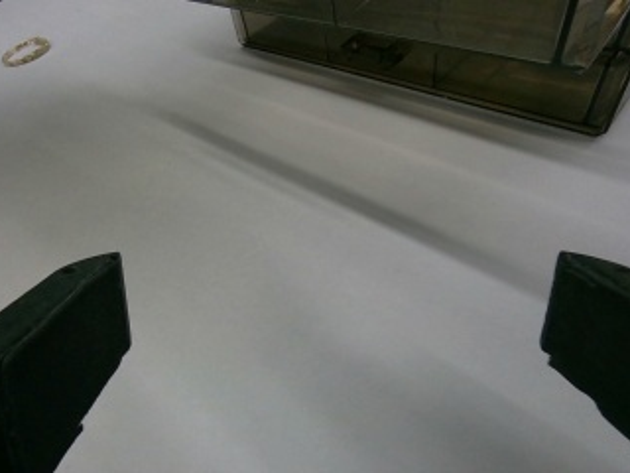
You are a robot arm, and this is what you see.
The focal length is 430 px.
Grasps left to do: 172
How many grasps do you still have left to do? I have 172 grasps left to do.
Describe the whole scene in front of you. Your two dark gripper fingers reach in from the lower left and lower right over a mostly bare, whitish surface. A smoky, see-through container with compartments sits at the top right, and a small gold-and-white ring-shaped item lies at the upper left. Soft shadows stretch diagonally across the surface.
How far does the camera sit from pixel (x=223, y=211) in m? 0.195 meters
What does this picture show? It shows a pale surface between two dark gripper fingers, with a see-through box-like container at the top and a small ring-shaped object at the upper left.
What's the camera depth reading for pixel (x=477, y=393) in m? 0.127 meters
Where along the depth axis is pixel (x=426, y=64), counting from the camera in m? 0.225 meters
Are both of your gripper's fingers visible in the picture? Yes, both gripper fingers are visible.
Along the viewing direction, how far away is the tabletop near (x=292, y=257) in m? 0.171 meters
